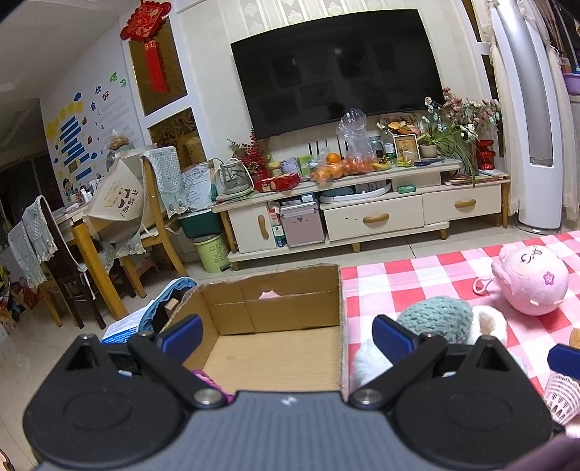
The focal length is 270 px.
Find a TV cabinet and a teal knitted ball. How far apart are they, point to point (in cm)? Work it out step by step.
TV cabinet: at (363, 217), depth ~ 120.3 cm
Teal knitted ball: at (435, 319), depth ~ 21.2 cm
Offset across the image ~ 29.7 cm
Depth offset = 120.3 - 21.2 = 99.1 cm
Straight-line distance = sqrt(offset across the image**2 + depth offset**2) = sqrt(29.7**2 + 99.1**2) = 103.5 cm
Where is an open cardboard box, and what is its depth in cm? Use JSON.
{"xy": [276, 312], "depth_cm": 34.4}
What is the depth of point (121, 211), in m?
1.117
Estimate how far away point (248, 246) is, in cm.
138.4
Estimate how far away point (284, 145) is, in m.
1.383
